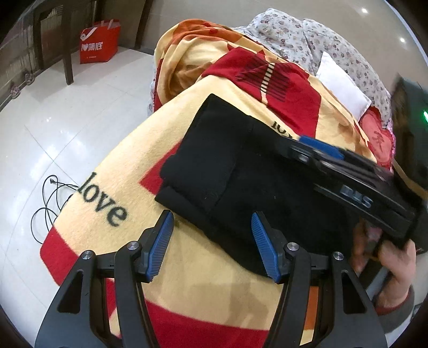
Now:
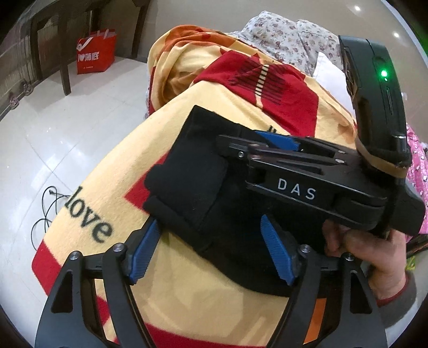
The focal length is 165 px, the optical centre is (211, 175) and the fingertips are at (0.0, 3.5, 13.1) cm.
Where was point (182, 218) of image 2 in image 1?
[194, 206]
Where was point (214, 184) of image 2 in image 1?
[224, 174]
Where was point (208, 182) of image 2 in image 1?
[219, 170]
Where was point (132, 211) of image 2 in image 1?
[147, 196]
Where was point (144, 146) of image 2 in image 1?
[157, 135]
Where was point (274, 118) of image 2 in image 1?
[278, 115]
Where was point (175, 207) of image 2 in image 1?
[187, 195]
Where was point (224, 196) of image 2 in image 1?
[234, 186]
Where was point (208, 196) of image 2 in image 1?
[219, 186]
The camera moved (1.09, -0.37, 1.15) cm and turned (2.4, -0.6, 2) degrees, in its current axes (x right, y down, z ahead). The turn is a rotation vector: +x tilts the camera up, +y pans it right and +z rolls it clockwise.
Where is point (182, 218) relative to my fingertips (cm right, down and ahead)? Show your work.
Same point in image 1: (194, 206)
Lens distortion: too large to triangulate
Depth by eye ≈ 11.1 cm
Right of the camera ≈ -2.1 cm
Down from the camera ≈ 3.0 cm
Offset = (right, down, depth) - fingertips = (-2.1, 3.0, 11.1) - (0.0, 3.5, 13.1) = (-2.1, -0.5, -2.0) cm
If I closed now, would that point be between the fingertips? maybe
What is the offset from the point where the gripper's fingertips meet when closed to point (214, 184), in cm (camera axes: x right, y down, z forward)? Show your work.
Same point in image 1: (224, 174)
Lens distortion: small
With the camera's turn undone = (224, 174) rotated by (-2.4, 0.6, -2) degrees = (226, 180)
Disparity in x = 226 - 214 = 12 px
Pixels from centre = 226 - 211 = 15 px
Depth = (focal length · move right - pixels from centre · move ahead) / disparity = (165 · 1.09 - 15 · 1.15) / 12 = (179.85 - 17.25) / 12 = 162.6 / 12 = 13.5 cm
Right of the camera = (x - centre x) · depth / focal length = (214 - 211) · 13.5 / 165 = 0.2 cm
Down from the camera = (y - centre y) · depth / focal length = (184 - 175) · 13.5 / 165 = 0.7 cm
Offset = (right, down, depth) - fingertips = (0.2, 0.7, 13.5) - (0.0, 3.5, 13.1) = (0.2, -2.8, 0.4) cm
If I closed now, would that point be between the fingertips? no
